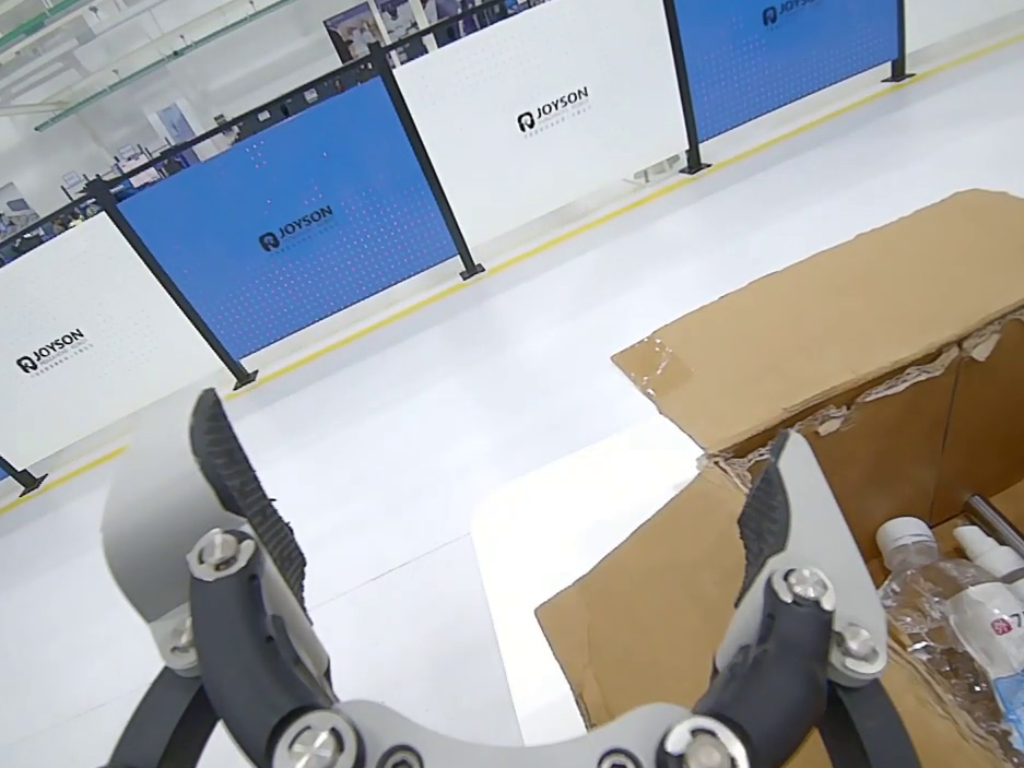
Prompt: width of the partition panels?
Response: Looks like 0.92 m.

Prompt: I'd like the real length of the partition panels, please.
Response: 1.36 m.

